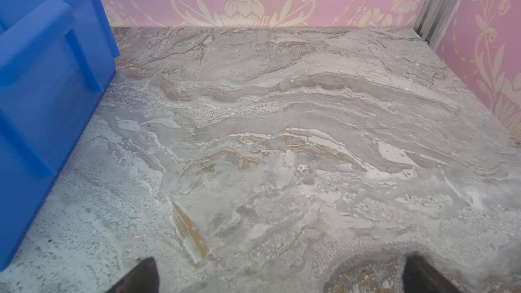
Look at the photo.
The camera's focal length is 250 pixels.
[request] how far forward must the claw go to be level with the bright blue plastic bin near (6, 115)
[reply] about 7.3 cm
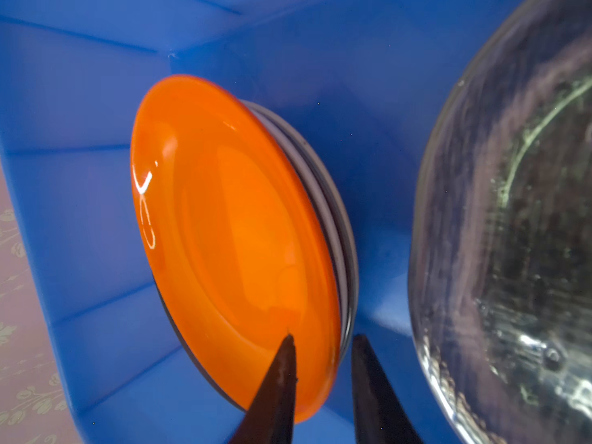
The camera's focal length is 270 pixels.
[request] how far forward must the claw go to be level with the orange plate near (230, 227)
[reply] about 6.9 cm
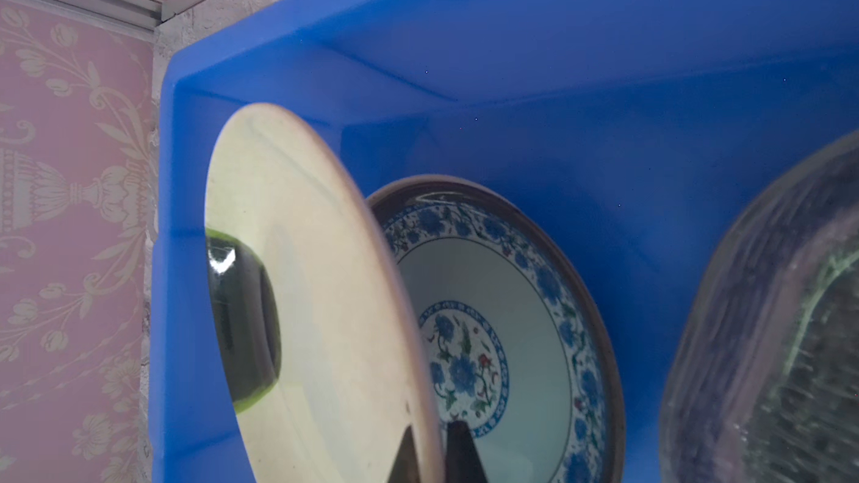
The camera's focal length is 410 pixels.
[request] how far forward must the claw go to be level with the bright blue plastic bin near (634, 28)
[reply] about 6.0 cm
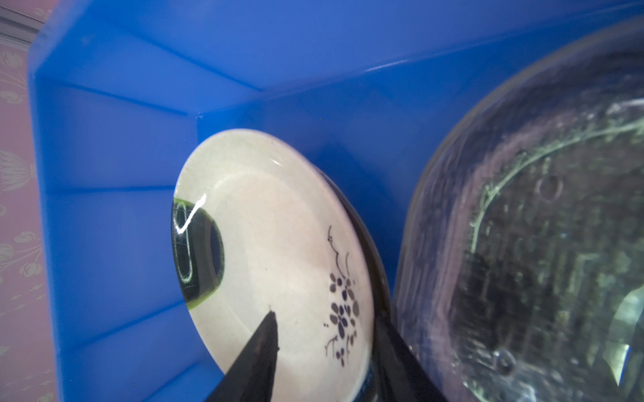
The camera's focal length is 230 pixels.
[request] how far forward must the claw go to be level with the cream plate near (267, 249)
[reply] about 4.8 cm
